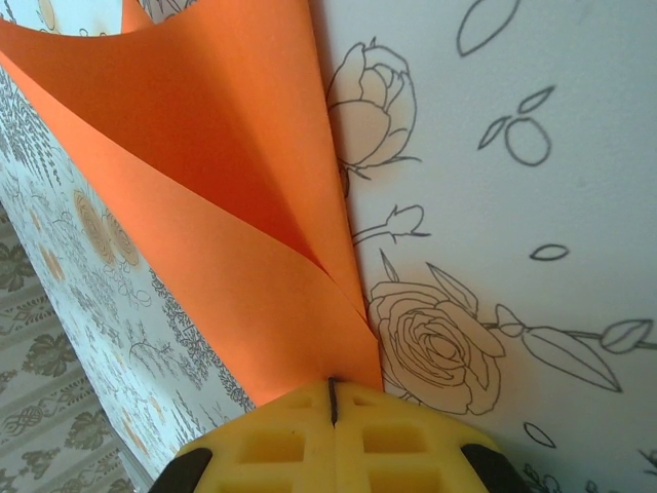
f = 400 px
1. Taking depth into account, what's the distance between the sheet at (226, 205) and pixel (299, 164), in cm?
approx 1.6 centimetres
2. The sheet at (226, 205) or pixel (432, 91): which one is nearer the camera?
Pixel (432, 91) is closer.
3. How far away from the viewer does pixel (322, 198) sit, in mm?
I'd say 68 millimetres.
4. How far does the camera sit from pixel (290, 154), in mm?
The camera is 67 millimetres from pixel (290, 154).
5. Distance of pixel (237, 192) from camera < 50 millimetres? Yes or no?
No
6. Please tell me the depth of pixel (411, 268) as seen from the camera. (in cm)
It's about 6.4 centimetres away.
